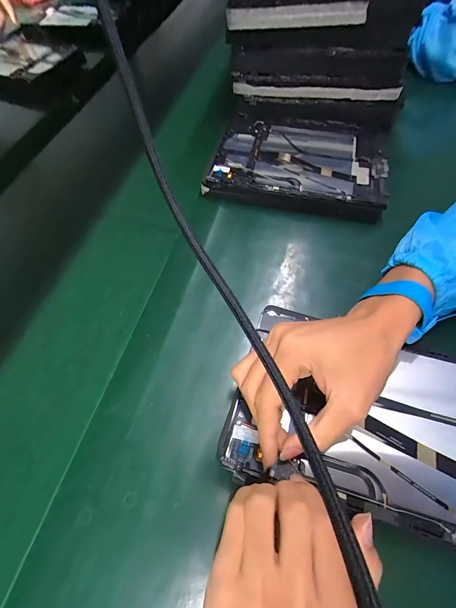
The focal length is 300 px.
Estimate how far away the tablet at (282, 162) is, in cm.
46.3
